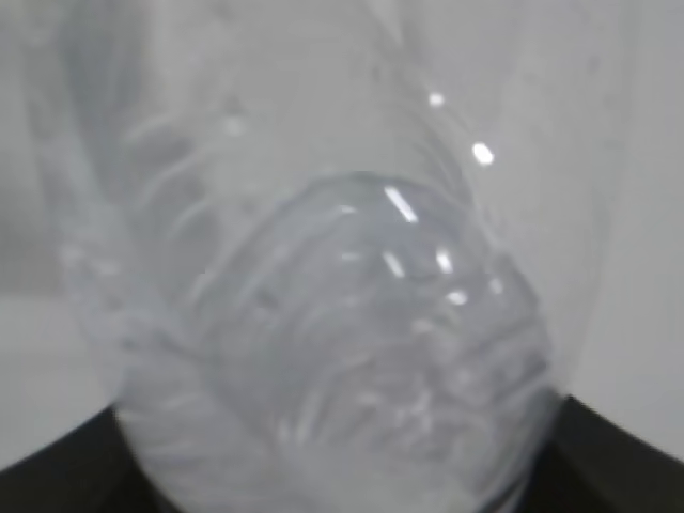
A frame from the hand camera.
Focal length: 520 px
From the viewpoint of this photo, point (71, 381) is twenty-three centimetres away.
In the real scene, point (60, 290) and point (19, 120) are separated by eight centimetres, point to point.
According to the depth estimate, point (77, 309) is twenty-four centimetres from the camera.
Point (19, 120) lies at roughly twenty-five centimetres from the camera.
